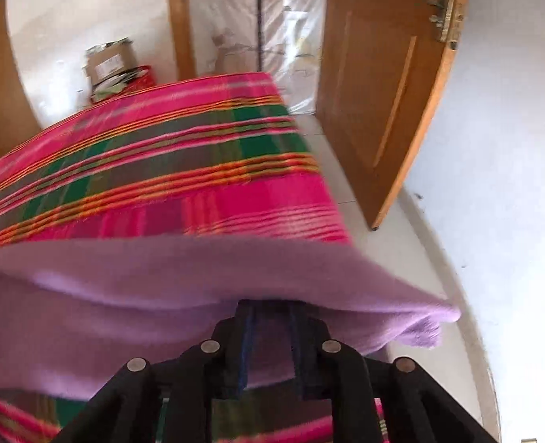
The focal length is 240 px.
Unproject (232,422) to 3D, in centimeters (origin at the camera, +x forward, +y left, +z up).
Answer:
(9.0, 2.0, -10.0)

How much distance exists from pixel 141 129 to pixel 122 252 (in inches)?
7.72

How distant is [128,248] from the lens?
13.3 cm

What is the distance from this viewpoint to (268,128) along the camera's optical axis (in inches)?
9.62

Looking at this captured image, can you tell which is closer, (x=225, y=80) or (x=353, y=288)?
(x=353, y=288)

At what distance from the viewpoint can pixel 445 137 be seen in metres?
0.740

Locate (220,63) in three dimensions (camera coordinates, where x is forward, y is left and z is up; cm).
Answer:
(122.7, 31.3, 96.7)

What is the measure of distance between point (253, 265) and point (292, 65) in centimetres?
160.4

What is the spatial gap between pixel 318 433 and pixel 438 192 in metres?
1.052

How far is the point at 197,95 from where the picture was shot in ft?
1.022

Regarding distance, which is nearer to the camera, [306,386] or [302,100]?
[306,386]

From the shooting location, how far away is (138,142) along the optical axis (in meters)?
0.237

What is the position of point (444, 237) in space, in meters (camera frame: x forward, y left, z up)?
(0.844, -0.731, -0.058)

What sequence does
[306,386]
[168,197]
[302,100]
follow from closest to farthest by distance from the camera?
[306,386], [168,197], [302,100]

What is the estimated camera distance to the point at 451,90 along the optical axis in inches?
24.82

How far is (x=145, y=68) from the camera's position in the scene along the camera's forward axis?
861 mm

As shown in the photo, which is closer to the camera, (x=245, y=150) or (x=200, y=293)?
(x=200, y=293)

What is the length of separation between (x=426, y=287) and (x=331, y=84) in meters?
1.175

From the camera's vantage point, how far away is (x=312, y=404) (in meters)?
0.096

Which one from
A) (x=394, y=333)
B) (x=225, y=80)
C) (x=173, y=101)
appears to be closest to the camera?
(x=394, y=333)

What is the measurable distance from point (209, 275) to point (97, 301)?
80 mm

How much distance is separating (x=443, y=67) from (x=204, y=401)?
765 mm

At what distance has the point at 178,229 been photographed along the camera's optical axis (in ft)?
0.532
